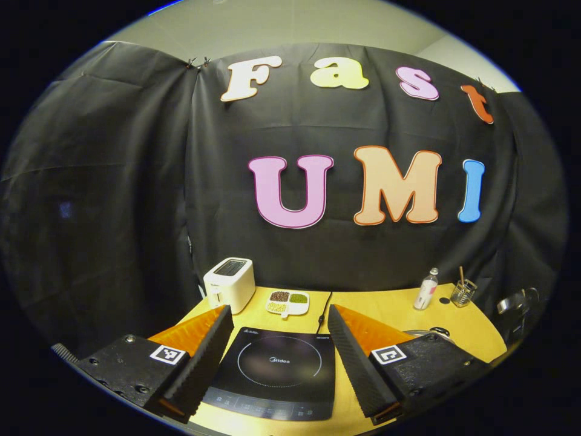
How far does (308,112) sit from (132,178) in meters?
0.73

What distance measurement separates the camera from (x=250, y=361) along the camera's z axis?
319mm

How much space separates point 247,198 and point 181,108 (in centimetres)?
65.0

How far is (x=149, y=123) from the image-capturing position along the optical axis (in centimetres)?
56.5

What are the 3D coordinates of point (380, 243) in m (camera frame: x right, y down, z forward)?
(0.332, 0.102, 0.649)

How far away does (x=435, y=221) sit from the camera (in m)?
0.58

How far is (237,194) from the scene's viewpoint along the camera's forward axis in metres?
0.74

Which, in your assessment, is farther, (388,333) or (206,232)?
(206,232)

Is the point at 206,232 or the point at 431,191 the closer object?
the point at 431,191

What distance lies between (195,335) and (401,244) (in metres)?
0.73

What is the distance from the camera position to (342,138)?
59.9cm

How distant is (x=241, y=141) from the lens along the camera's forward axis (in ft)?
2.28

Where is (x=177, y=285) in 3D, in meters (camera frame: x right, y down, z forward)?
(-0.564, 0.381, 0.791)

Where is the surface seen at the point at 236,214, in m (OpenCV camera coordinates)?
(-0.217, -0.016, 0.756)

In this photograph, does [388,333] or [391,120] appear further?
[391,120]

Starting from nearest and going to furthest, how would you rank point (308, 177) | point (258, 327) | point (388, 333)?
point (388, 333) < point (258, 327) < point (308, 177)

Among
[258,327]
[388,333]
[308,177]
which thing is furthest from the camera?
[308,177]

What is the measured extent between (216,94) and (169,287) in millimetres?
1074

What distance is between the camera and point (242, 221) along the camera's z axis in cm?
75.4

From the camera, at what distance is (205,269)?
84.9 cm

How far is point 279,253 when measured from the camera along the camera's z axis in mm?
741

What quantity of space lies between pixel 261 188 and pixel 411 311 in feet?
2.54

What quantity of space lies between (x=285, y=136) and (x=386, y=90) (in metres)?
0.47
